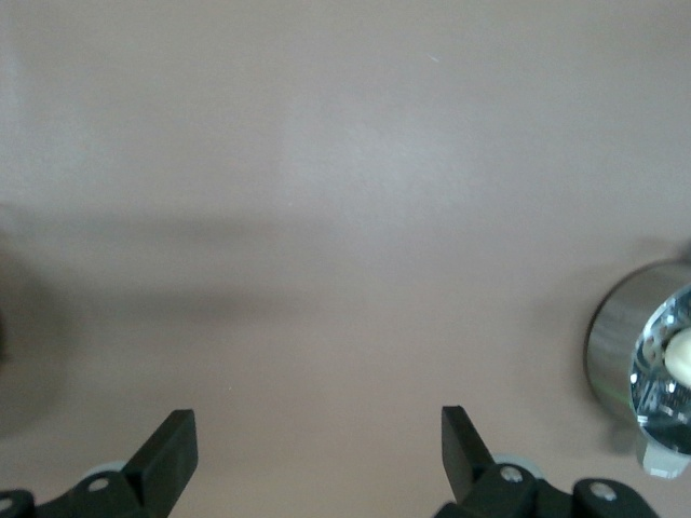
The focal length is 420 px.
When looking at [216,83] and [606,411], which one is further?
[606,411]

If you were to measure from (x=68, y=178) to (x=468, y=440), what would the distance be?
0.500 m

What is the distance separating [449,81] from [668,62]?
26.8 centimetres

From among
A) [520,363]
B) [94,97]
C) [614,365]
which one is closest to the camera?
[94,97]

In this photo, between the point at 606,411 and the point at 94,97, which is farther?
the point at 606,411

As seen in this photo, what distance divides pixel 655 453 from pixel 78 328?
71.4 cm

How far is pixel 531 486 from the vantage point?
3.92 inches

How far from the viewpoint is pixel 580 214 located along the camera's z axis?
51.4 cm

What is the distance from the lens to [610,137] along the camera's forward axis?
501 mm

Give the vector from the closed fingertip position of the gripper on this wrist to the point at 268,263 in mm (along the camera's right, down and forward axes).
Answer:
(-83, -56, 327)

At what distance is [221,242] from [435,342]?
0.288 metres

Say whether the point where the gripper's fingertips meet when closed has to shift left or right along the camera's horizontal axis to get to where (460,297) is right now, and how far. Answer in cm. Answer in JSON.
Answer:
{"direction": "right", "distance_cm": 15.0}

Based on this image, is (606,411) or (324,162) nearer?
(324,162)

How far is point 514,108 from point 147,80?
41.2cm

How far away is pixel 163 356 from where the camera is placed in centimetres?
49.8

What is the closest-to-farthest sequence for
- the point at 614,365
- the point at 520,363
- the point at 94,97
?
the point at 94,97, the point at 614,365, the point at 520,363

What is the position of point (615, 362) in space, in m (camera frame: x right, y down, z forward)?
(0.316, 0.120, 0.489)

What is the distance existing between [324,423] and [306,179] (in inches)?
12.02

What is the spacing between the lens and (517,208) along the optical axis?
0.506 metres

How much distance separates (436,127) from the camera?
0.481m

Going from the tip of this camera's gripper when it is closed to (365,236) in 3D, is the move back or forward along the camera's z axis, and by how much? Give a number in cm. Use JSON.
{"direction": "forward", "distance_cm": 33.1}

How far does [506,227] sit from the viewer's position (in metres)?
0.509

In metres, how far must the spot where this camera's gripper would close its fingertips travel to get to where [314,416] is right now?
0.390

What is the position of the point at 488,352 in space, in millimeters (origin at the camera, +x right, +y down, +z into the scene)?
(180, 118, 535)

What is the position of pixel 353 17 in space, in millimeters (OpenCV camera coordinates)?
(6, -266, 453)

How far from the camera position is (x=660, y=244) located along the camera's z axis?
0.531 m

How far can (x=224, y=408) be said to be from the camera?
51.6 cm
